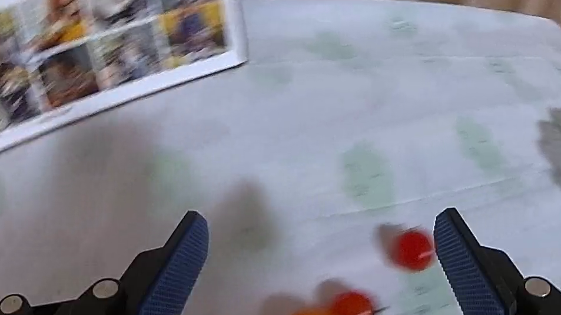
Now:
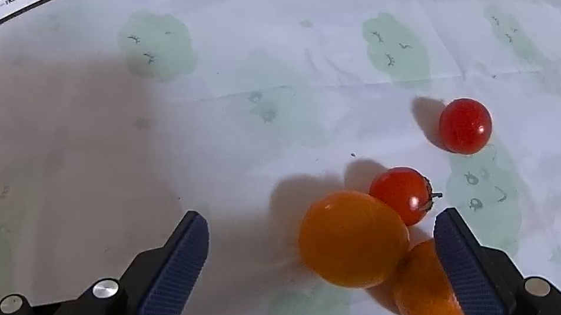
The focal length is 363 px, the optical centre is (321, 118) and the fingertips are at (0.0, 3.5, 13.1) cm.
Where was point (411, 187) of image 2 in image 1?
[363, 303]
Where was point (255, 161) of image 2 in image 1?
[246, 283]
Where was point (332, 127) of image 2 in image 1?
[307, 254]
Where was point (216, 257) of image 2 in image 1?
out of view
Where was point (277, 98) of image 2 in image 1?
[264, 232]
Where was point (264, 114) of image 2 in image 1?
[253, 245]
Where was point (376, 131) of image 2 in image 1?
[343, 256]
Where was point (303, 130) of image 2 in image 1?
[283, 258]
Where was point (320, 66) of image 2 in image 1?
[301, 201]
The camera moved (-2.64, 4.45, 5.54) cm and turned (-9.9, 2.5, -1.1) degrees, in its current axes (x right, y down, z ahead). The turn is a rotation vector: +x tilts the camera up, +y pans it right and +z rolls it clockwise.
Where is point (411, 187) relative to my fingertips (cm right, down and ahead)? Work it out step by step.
In image 1: (363, 303)
Lens distortion: large, but it has little effect on this depth
With the camera's turn undone = (363, 303) rotated by (9.9, -2.5, 1.1) degrees = (342, 230)
Disparity in x = 342 − 411 = -69 px
Pixels from centre = 342 − 321 = 21 px
Depth = (focal length × move right − pixels from centre × move ahead) ÷ disparity = (363 × (-2.64) − 21 × 5.54) ÷ (-69) = (-958.32 − 116.34) ÷ (-69) = -1074.66 ÷ (-69) = 15.6 cm
Right of the camera ≈ 4.0 cm
Down from the camera ≈ 3.0 cm
Offset = (right, down, depth) − fingertips = (4.0, 3.0, 15.6) − (0.0, 3.5, 13.1) = (4.0, -0.5, 2.5) cm
If I closed now, would that point be between the fingertips? no
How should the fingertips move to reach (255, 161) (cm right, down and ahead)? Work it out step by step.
In image 1: (246, 283)
Lens distortion: too large to triangulate
Estimated depth ≈ 16.6 cm
Right of the camera = (x − centre x) × depth ÷ focal length = (255 − 321) × 16.6 ÷ 363 = -3.0 cm
Down from the camera = (y − centre y) × depth ÷ focal length = (161 − 118) × 16.6 ÷ 363 = 2.0 cm
Offset = (right, down, depth) − fingertips = (-3.0, 2.0, 16.6) − (0.0, 3.5, 13.1) = (-3.0, -1.5, 3.5) cm
If I closed now, would that point be between the fingertips? no
